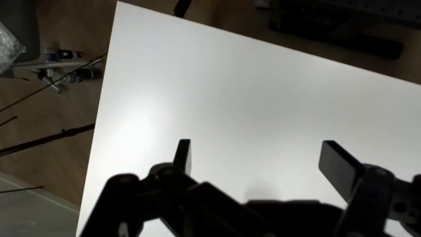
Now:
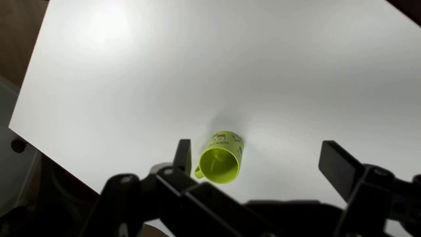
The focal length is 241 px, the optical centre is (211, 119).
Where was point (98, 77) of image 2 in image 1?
hidden
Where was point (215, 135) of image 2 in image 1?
hidden
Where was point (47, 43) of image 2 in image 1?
[97, 169]
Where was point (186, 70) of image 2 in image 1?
[211, 160]
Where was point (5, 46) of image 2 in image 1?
[53, 167]
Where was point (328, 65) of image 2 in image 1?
[326, 124]
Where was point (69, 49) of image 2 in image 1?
[114, 169]
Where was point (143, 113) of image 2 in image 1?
hidden
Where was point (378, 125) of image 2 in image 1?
[393, 161]
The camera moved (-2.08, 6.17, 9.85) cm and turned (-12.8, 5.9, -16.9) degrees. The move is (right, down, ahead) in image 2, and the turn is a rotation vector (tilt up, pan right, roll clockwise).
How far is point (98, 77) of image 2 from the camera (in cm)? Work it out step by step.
Match in image 1: hidden, so can't triangulate
Depth ≈ 59.7 cm
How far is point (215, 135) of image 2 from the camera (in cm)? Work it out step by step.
Match in image 1: hidden, so can't triangulate
Depth ≈ 54.8 cm
